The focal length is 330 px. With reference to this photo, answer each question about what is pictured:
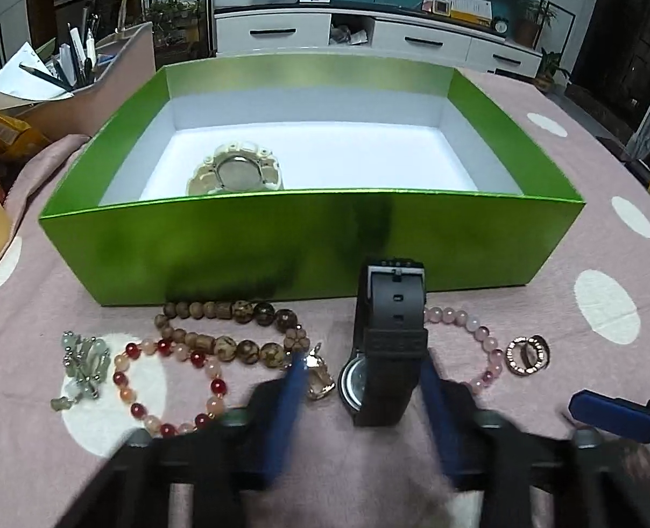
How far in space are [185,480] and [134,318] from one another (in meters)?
0.12

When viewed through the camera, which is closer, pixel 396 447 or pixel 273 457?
pixel 273 457

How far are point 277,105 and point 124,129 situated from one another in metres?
0.15

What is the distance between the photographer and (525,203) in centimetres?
12.9

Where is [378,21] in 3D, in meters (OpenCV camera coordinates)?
(0.244, -1.303, 1.408)

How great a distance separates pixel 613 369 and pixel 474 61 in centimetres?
210.4

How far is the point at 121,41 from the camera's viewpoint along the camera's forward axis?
0.30 metres

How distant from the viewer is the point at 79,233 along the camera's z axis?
0.12 meters

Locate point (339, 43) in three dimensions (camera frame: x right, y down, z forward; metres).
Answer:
(0.049, -1.218, 1.536)

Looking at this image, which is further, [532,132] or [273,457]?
[532,132]

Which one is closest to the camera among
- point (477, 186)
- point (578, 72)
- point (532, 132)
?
point (477, 186)

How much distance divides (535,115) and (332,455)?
52.0 centimetres

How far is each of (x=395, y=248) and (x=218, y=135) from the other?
221 mm

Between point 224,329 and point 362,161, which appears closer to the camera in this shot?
point 224,329

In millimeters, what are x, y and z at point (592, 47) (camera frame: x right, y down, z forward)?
(2123, -1841, 1587)

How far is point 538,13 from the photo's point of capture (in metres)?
1.44

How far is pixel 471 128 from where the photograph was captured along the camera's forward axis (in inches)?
9.71

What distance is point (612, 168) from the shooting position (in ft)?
1.08

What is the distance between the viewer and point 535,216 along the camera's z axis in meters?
0.14

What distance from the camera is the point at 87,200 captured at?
0.15 metres

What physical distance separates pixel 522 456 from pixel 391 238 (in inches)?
4.10

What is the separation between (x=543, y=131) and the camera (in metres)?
0.36

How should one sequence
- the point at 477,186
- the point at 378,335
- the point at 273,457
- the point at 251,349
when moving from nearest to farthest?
the point at 273,457, the point at 378,335, the point at 251,349, the point at 477,186
